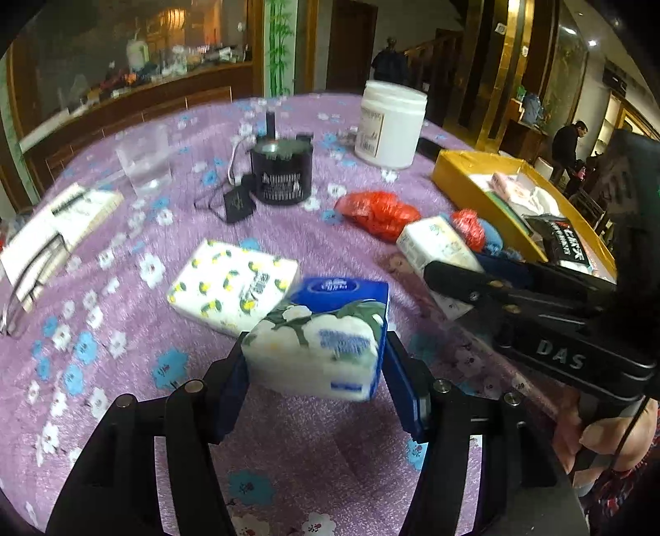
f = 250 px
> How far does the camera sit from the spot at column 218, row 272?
Close to 0.148 meters.
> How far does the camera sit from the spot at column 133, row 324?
Close to 0.146 meters.
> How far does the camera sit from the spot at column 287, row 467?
Close to 0.102 meters.
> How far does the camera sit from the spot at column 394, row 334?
Close to 0.108 meters.
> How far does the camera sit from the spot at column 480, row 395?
Close to 0.129 meters.
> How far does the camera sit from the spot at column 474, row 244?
Close to 0.193 meters.
